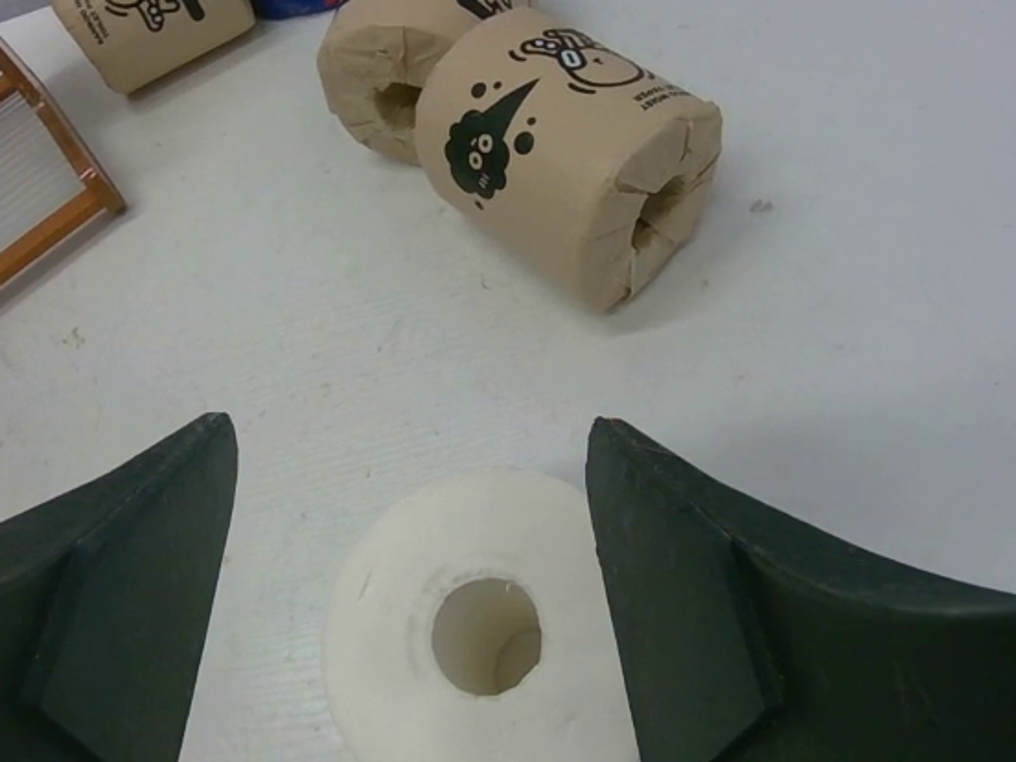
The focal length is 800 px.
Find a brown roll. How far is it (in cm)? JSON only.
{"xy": [569, 146], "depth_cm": 33.0}
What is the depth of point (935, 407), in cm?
33.7
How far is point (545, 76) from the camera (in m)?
0.346
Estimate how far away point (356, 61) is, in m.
0.408
